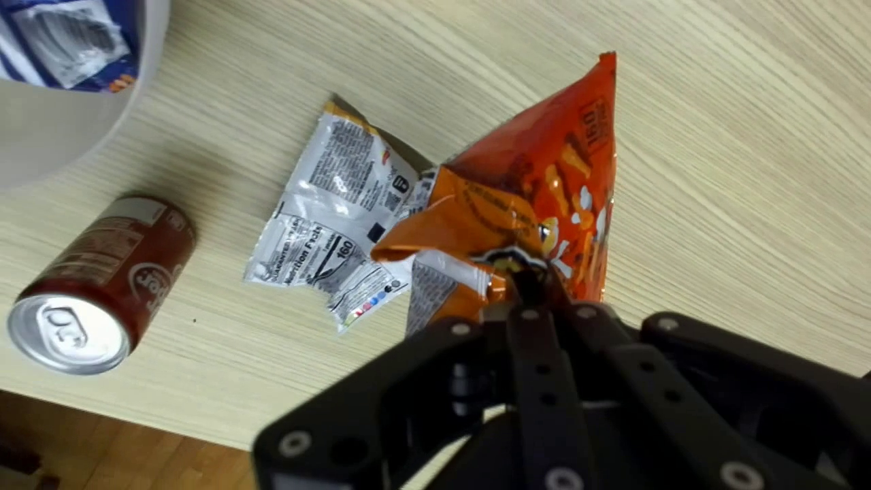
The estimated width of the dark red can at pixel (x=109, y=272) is 5.8 centimeters.
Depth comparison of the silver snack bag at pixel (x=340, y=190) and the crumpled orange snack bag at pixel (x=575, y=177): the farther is the silver snack bag.
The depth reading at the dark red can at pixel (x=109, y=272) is 25.1 centimeters.
